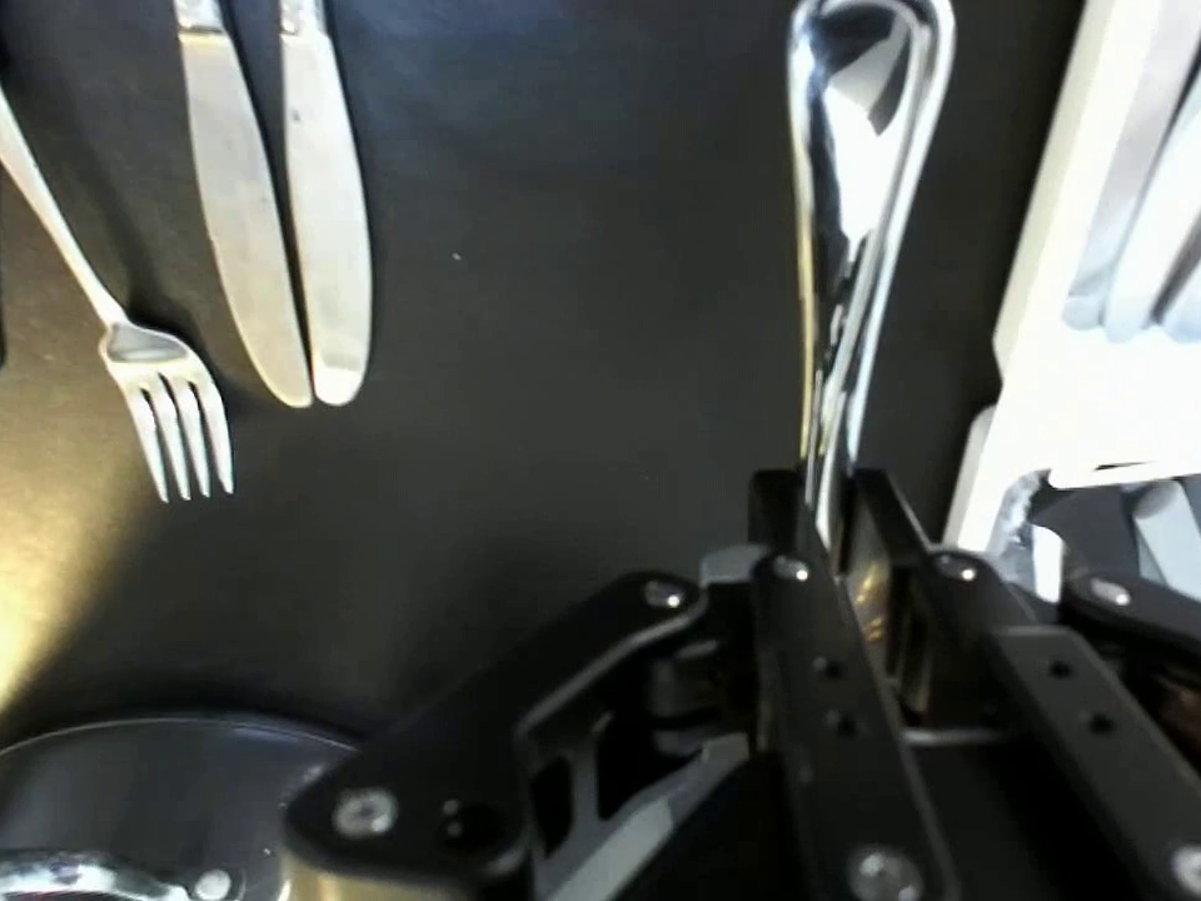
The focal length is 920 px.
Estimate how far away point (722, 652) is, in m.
0.121
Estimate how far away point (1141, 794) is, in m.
0.077
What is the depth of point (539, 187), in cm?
24.1
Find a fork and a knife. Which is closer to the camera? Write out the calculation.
Fork: pixel (154, 367), depth ≈ 26.4 cm
Knife: pixel (227, 142), depth ≈ 22.4 cm
Compare the depths: 22.4 < 26.4
Answer: knife
